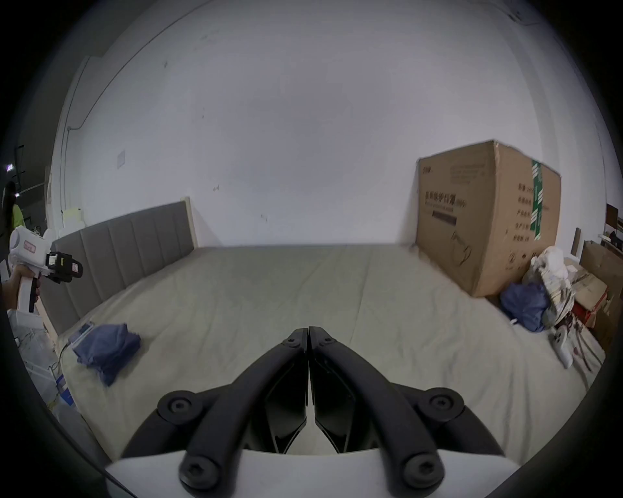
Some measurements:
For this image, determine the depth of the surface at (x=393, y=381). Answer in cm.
roughly 26.0 centimetres

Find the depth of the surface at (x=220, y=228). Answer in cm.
roughly 116.9 centimetres

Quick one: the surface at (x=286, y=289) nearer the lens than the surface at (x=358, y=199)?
yes

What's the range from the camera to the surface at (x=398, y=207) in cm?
roughly 97.3 centimetres

